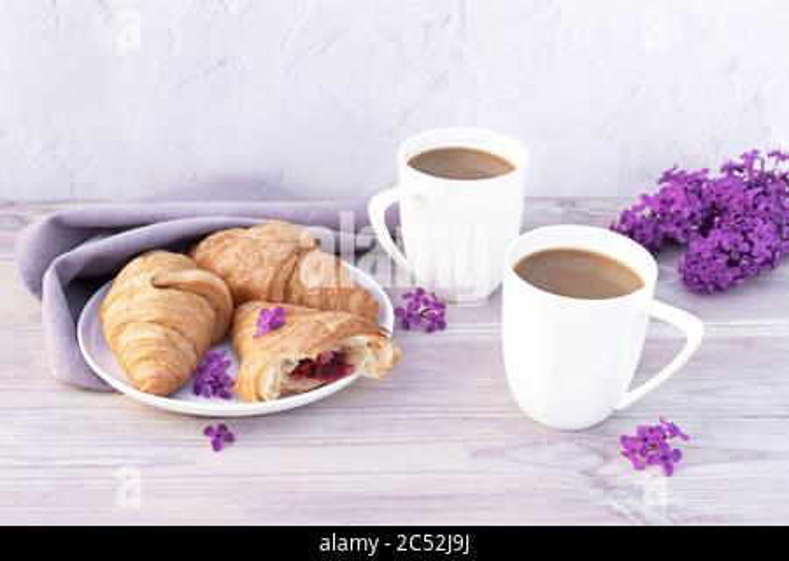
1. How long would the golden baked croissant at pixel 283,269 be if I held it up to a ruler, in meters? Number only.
0.123
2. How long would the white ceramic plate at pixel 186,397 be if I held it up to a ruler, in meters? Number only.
0.182
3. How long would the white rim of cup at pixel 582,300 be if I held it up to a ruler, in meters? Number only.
0.085
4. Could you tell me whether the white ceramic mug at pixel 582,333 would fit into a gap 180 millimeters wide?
yes
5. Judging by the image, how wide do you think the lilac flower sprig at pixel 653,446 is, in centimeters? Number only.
3.9
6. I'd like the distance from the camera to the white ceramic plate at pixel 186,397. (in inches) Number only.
35.2
